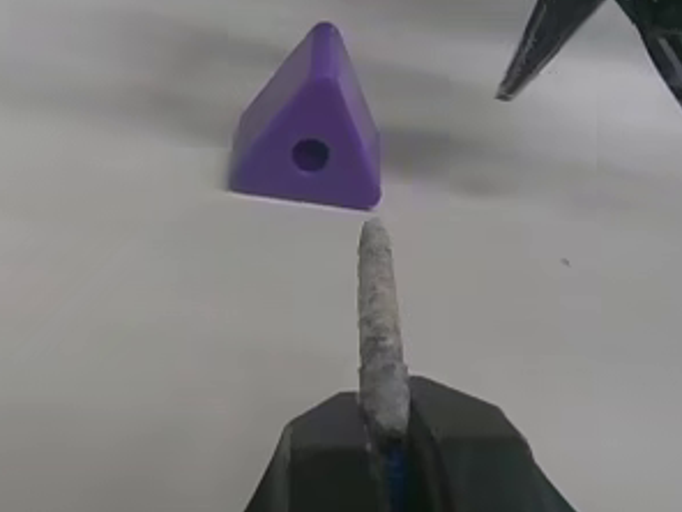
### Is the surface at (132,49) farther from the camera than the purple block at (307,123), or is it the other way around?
surface at (132,49)

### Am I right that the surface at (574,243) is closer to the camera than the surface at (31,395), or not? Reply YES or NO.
NO

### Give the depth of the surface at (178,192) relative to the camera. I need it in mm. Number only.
186

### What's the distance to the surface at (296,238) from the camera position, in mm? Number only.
179

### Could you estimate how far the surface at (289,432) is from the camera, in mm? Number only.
80

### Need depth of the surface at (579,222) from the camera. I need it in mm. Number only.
205

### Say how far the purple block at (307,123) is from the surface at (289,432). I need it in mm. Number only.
111

